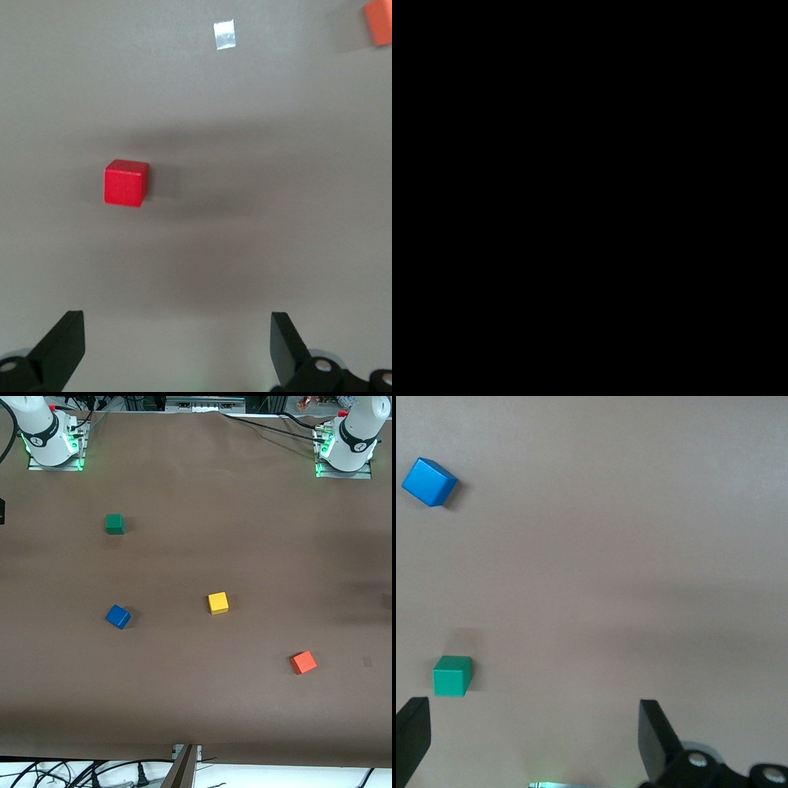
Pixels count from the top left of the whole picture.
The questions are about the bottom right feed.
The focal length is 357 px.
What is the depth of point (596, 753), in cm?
66.7
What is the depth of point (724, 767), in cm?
10.7
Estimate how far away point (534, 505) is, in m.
0.549
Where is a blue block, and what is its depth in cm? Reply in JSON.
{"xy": [429, 482], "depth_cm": 49.0}
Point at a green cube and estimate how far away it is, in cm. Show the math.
Position in the image: (453, 675)
Endpoints: (452, 656), (452, 696)
Span in pixels = 696 - 656 = 40 px
True span: about 6.7 cm
Depth = focal length * true span / span in pixels = 357 * 6.7 / 40 = 59.8 cm
